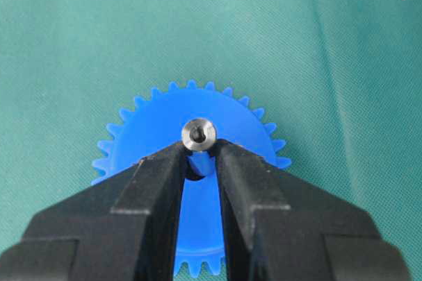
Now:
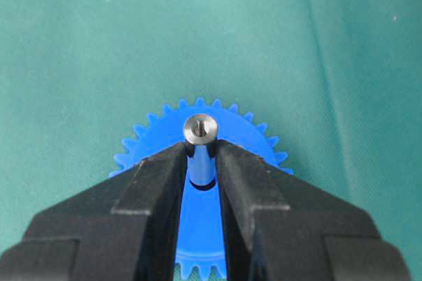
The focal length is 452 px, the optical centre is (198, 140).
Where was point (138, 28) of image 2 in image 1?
[126, 5]
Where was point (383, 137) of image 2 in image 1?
[387, 125]
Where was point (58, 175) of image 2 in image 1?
[39, 163]
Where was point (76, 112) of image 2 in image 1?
[58, 95]
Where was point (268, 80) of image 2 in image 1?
[266, 63]
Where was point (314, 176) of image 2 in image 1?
[314, 166]
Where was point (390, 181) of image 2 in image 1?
[394, 171]
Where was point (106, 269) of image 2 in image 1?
on the gripper
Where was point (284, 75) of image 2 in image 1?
[283, 57]
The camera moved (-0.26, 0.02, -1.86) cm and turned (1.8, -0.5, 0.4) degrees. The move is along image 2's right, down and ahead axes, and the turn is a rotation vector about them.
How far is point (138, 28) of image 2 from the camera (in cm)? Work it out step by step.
In image 1: (126, 5)
Lens distortion: small
Without the rotation = (126, 5) rotated by (-1.8, 0.5, -0.4) degrees = (130, 21)
Shift in x = 130 - 138 = -8 px, too small to triangulate
Depth by eye ≈ 29.7 cm
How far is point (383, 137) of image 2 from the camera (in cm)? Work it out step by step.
In image 1: (387, 125)
Lens distortion: small
Without the rotation = (387, 125) rotated by (-1.8, 0.5, -0.4) degrees = (391, 138)
Shift in x = 391 - 383 = 8 px, too small to triangulate
Depth by eye ≈ 27.7 cm
